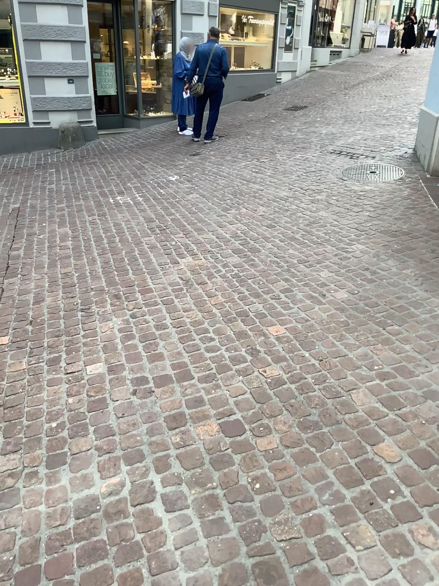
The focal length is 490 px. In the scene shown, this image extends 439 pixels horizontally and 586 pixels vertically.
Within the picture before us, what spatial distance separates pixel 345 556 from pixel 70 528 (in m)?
0.93

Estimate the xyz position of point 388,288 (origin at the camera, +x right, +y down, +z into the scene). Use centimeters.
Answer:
(113, 1, 324)

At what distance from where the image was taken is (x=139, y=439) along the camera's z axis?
2082 millimetres

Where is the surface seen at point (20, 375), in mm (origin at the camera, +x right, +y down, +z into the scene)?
(-1051, 471, 2578)

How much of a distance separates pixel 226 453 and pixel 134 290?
1684 mm

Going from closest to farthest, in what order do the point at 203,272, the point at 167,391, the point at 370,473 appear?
the point at 370,473 < the point at 167,391 < the point at 203,272

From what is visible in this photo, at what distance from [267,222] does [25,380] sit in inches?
105

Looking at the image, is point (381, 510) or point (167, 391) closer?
point (381, 510)

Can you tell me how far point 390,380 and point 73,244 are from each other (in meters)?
3.04

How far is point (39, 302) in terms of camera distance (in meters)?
3.37

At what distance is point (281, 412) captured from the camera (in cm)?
218

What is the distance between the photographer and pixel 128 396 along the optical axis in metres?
2.35

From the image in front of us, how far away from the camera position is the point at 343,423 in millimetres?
2088

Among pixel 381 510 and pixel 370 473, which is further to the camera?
pixel 370 473

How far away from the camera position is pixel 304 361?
99.3 inches

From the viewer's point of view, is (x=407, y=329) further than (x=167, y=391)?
Yes

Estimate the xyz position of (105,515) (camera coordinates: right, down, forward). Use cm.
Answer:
(-41, 82, 174)

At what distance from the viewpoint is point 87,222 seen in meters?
4.92

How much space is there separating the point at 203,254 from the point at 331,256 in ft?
3.31

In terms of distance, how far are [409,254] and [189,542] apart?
2.84 meters

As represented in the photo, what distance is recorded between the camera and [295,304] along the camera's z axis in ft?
10.1

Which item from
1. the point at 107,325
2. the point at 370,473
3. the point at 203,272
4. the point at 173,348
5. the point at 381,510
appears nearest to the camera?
the point at 381,510

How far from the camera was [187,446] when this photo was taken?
203cm
